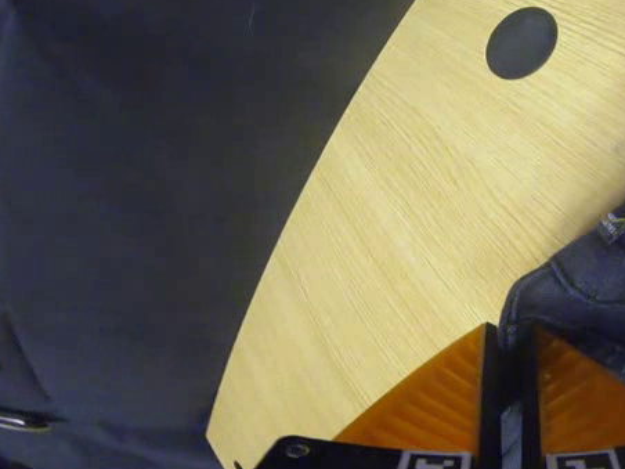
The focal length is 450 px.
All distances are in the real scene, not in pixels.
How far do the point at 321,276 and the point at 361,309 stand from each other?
70 mm

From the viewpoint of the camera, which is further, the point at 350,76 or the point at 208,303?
the point at 208,303

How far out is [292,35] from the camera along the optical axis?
31.8cm

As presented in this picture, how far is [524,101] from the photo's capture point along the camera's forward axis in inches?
9.01

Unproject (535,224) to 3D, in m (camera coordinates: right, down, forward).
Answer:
(0.120, -0.003, 0.218)

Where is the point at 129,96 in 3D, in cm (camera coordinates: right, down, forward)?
(-14.2, -9.8, 29.1)

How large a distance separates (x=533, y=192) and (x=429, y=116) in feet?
0.39

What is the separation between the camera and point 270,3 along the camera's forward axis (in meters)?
0.29

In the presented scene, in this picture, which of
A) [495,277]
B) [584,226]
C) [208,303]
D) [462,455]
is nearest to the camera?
[462,455]

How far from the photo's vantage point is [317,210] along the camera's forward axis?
0.43m

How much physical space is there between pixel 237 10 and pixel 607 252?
0.951 feet

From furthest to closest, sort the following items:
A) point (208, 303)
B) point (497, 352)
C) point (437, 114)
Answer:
point (208, 303) → point (437, 114) → point (497, 352)

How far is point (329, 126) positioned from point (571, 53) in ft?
0.82

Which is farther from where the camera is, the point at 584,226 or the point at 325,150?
the point at 325,150

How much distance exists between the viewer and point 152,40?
0.877 feet

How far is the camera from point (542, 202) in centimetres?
21.5

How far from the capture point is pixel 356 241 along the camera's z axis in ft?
1.22

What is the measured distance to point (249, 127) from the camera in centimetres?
36.9

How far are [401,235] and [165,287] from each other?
280 millimetres

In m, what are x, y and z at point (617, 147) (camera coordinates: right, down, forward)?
(0.148, -0.046, 0.176)

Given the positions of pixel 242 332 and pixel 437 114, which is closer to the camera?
pixel 437 114

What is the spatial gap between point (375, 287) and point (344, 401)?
13.4 cm

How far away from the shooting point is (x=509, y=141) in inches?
9.39
